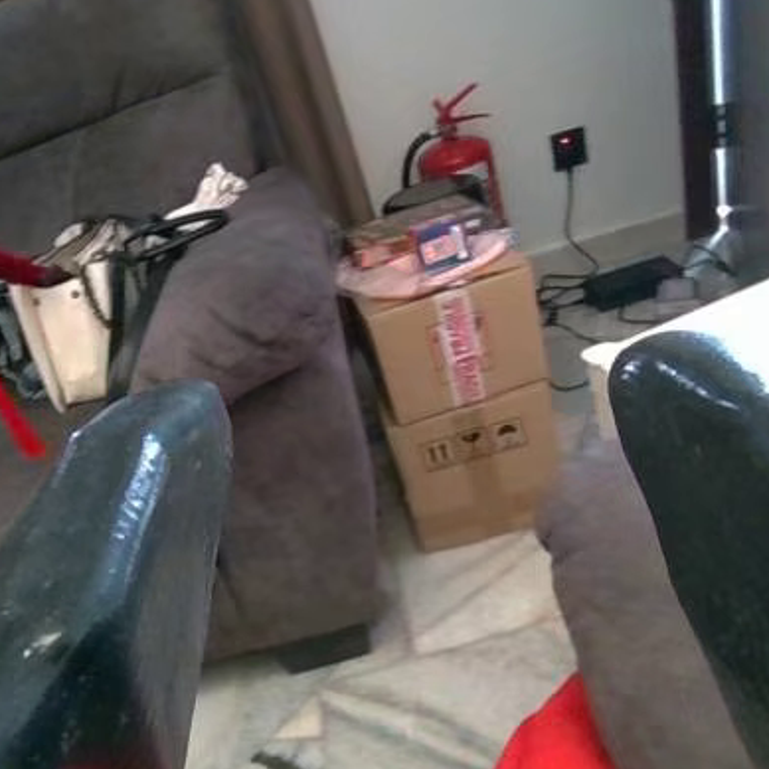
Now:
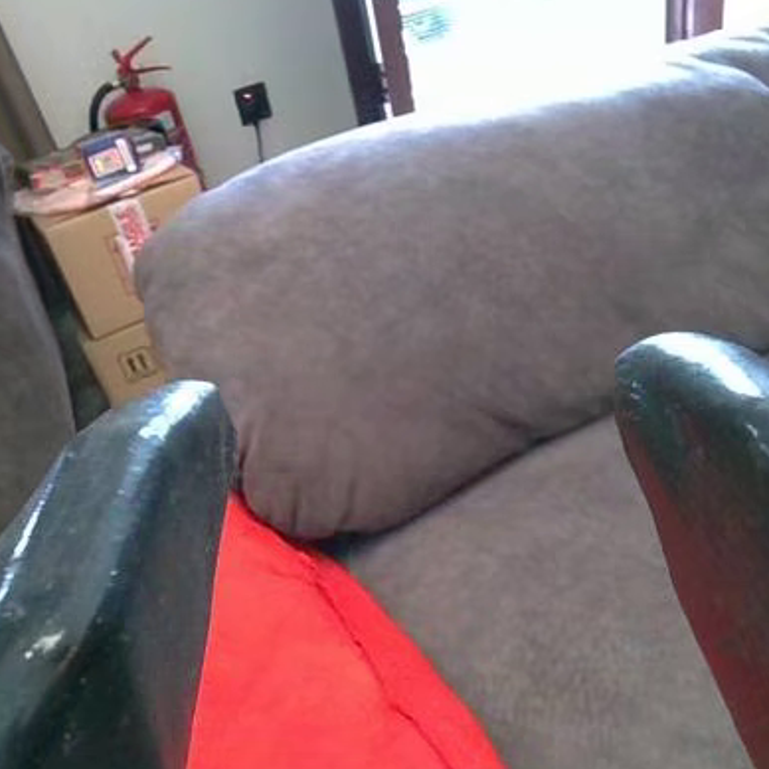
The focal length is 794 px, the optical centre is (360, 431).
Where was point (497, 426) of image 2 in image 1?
out of view
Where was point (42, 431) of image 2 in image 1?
[347, 534]
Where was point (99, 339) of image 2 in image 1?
[404, 425]
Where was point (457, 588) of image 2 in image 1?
out of view
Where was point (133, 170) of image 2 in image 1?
[463, 258]
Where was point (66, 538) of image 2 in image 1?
on the gripper
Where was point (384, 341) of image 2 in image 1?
out of view
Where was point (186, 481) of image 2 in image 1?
on the gripper
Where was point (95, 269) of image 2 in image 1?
[411, 359]
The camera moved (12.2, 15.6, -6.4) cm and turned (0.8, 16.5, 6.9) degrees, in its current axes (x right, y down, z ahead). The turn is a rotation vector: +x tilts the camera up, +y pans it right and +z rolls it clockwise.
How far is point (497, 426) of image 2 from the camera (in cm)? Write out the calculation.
Same point in image 1: out of view, so can't triangulate
Estimated depth ≈ 41.7 cm
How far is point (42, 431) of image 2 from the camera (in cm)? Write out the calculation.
Same point in image 1: (347, 534)
Lens distortion: small
Corrected for the turn = (347, 534) rotated by (-0.8, -16.5, -6.9) degrees = (125, 565)
Parallax in y = 565 − 431 = 134 px
Pixels from centre = 565 − 431 = 134 px
Depth = (focal length × move down − pixels from centre × move ahead) ÷ parallax = (794 × 15.6 − 134 × (-6.4)) ÷ 134 = (12386.4 − (-857.6)) ÷ 134 = 13244 ÷ 134 = 98.8 cm
